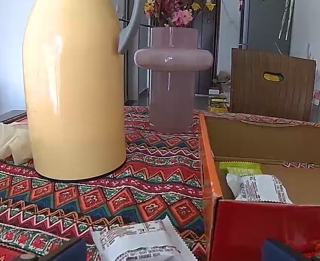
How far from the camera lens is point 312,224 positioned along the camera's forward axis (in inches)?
6.75

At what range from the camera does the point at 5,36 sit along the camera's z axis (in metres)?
2.726

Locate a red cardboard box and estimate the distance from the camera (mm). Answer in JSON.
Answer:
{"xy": [308, 232], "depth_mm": 174}

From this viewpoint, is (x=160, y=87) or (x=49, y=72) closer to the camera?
(x=49, y=72)

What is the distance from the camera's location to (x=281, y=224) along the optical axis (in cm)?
17.5

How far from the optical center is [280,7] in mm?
2653

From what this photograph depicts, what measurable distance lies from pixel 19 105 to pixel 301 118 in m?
2.926

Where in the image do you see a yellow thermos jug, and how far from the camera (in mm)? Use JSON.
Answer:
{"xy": [72, 73], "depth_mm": 305}

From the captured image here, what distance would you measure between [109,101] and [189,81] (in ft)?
0.711

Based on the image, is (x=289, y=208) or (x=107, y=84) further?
(x=107, y=84)

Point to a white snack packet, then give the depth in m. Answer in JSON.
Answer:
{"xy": [142, 251], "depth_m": 0.188}

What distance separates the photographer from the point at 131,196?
30.1 cm

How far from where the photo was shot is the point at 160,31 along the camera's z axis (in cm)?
48.5

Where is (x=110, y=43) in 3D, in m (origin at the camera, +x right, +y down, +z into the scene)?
(-0.059, -0.105, 0.318)

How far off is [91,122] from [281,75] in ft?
3.466

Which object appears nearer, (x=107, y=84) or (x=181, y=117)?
(x=107, y=84)

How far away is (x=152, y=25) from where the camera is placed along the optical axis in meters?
0.496

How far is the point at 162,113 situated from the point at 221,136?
0.165 meters

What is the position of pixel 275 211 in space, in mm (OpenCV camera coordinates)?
(79, 54, 171)

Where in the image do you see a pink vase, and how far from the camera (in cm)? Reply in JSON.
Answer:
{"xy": [173, 73], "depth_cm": 49.5}

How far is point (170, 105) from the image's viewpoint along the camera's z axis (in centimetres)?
52.0
